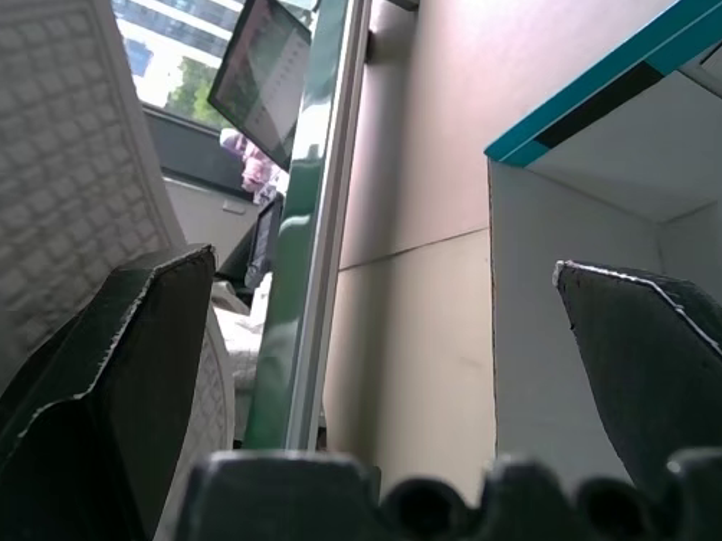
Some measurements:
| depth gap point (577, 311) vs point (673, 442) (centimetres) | 2.5 |
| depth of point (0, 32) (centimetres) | 7.9 |
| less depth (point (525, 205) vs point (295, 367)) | point (525, 205) |
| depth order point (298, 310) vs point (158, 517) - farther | point (298, 310) |
